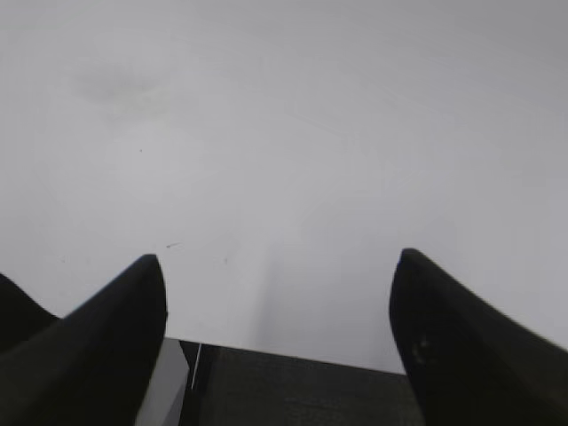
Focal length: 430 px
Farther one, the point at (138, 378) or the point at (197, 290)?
point at (197, 290)
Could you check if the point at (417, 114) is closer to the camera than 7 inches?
No
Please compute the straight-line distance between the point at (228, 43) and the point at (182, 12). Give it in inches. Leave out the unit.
1.3
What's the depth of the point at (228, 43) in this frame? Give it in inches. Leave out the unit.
10.2
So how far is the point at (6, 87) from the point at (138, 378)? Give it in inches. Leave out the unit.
8.8
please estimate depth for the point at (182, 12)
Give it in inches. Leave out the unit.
10.2
